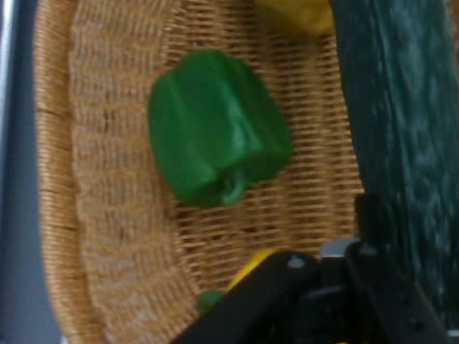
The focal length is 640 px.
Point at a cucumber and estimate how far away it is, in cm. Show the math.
Position in the image: (397, 72)
Endpoints: (347, 101), (458, 84)
Size in pixels = √((458 − 347)² + (101 − 84)²) = 112 px
Real size ≈ 2.9 cm
Distance from the camera = focal length × real size ÷ size in pixels = 640 × 2.9 ÷ 112 = 16.6 cm
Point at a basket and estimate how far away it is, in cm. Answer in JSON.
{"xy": [83, 179], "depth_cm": 38.6}
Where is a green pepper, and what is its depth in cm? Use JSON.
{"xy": [217, 126], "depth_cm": 35.5}
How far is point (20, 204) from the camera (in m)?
0.50
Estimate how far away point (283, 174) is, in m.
0.40
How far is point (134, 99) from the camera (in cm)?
42.5
